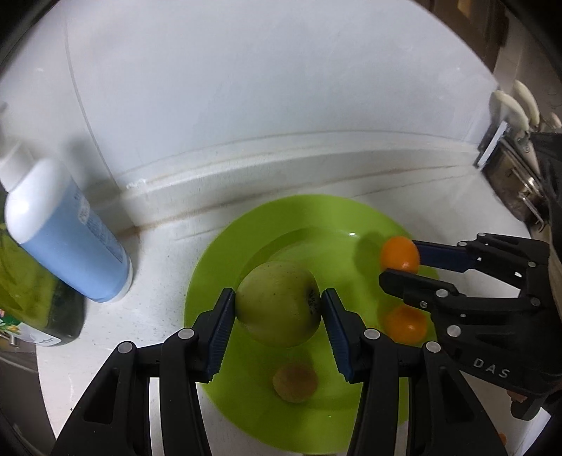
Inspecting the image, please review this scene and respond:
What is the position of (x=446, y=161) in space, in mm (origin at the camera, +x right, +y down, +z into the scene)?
(335, -154, 312)

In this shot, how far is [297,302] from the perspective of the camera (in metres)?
0.098

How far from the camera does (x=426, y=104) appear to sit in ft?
0.666

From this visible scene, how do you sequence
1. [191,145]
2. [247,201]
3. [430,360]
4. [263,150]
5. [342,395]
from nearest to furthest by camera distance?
[430,360], [342,395], [191,145], [263,150], [247,201]

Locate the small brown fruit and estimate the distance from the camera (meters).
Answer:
(294, 382), 0.110 meters

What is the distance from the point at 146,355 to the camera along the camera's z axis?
0.065 meters

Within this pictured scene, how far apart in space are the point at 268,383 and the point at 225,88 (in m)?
0.220

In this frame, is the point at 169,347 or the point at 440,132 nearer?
the point at 169,347

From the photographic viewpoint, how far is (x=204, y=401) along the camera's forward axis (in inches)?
4.62

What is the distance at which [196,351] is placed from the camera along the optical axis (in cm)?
7.0

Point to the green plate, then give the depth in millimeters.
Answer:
[217,267], 160 millimeters

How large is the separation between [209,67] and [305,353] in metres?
0.223

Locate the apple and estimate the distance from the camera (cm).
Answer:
(276, 303), 9.5 cm

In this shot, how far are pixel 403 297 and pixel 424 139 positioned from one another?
0.956 ft

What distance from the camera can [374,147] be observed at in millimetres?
232

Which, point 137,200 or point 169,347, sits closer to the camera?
point 169,347

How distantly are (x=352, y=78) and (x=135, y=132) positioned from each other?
202mm

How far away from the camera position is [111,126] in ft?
0.379

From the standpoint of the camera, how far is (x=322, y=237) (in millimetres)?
195

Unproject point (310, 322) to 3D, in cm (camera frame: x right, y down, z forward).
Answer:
(1.6, 4.1, 9.9)
